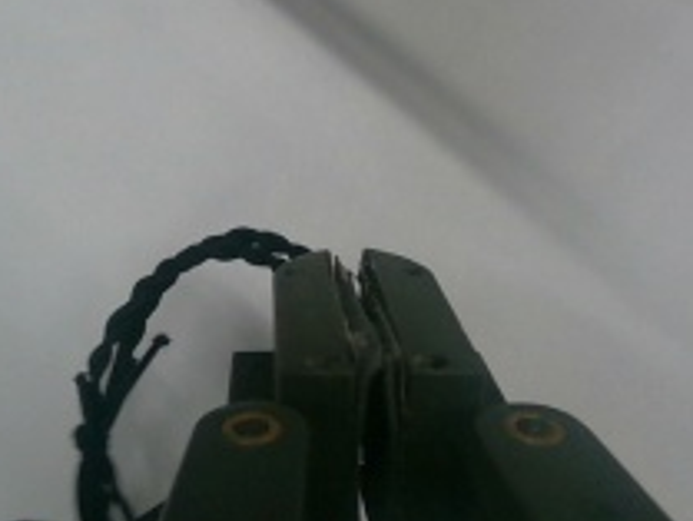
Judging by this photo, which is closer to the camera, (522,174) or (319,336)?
(319,336)

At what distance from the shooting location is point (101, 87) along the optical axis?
151 mm

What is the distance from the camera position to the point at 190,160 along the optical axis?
0.486 feet

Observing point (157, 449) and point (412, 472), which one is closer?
point (412, 472)

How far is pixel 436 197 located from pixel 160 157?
5.7 centimetres

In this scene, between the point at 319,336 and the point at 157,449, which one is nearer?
the point at 319,336

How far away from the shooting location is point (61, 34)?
0.15 m

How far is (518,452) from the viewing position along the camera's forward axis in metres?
0.07

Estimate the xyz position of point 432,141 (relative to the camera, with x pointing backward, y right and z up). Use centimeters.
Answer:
(-15.2, 1.8, 2.5)

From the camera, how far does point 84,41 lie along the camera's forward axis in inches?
6.07

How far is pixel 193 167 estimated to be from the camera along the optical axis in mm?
148

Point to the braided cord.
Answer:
[140,310]

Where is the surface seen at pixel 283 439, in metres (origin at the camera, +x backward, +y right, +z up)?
(-0.070, -0.006, -0.017)

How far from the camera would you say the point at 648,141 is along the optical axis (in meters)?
0.15

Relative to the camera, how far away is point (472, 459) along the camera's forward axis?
0.238 feet

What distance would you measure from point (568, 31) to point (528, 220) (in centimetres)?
4.4

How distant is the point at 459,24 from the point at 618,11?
3.5 centimetres

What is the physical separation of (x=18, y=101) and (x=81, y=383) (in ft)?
0.21
